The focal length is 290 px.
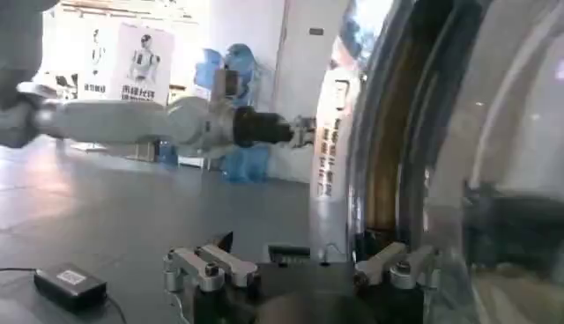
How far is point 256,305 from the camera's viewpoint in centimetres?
12.3

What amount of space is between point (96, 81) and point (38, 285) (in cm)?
168.0

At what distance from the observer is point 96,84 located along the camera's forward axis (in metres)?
1.962

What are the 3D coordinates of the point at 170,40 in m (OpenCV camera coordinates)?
(-0.781, -0.861, 1.970)

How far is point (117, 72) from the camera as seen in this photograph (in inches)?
74.45

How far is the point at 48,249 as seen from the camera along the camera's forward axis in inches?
34.54

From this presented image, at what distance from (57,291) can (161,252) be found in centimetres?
32.6

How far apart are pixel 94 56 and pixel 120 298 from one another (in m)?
1.837

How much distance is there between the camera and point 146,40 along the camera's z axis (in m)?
1.913

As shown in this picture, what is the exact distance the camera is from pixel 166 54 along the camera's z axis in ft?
6.480

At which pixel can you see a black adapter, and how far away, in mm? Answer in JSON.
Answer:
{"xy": [71, 283], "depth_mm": 689}

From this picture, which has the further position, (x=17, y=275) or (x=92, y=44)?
(x=92, y=44)

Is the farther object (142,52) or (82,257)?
(142,52)

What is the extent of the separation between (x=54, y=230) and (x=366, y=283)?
1.212m

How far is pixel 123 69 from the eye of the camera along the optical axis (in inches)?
74.80

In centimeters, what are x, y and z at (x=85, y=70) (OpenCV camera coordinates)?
(-137.1, -66.5, 198.4)

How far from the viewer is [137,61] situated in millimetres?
1920

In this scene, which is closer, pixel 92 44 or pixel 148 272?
pixel 148 272
